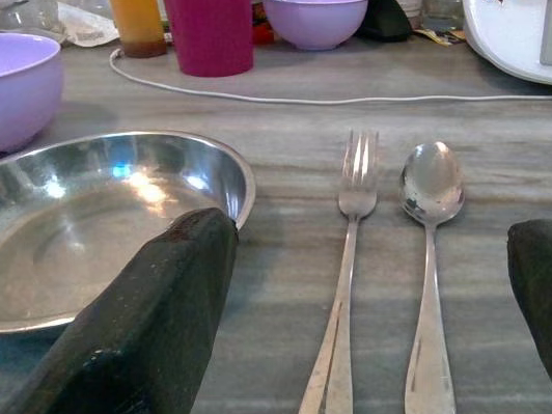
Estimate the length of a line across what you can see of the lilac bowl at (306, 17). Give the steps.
Physical size ≈ 11.8 cm
Endpoints: (268, 17), (363, 17)
Size in the image = 363 − 268 = 95 px
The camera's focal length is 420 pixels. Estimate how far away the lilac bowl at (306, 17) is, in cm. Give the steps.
Depth = focal length × physical size / size in the image = 420 × 11.8 / 95 = 52.2 cm
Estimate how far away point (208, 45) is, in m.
0.432
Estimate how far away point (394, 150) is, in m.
0.317
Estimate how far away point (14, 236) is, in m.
0.220
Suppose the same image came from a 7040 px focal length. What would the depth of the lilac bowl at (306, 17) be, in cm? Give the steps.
Depth = focal length × physical size / size in the image = 7040 × 11.8 / 95 = 874.4 cm
